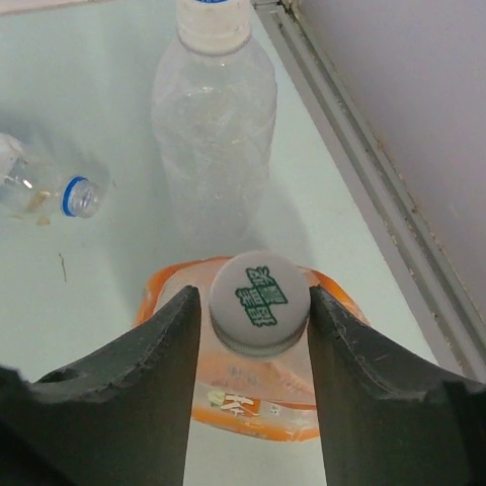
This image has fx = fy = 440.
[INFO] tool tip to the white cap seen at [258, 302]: 29 millimeters
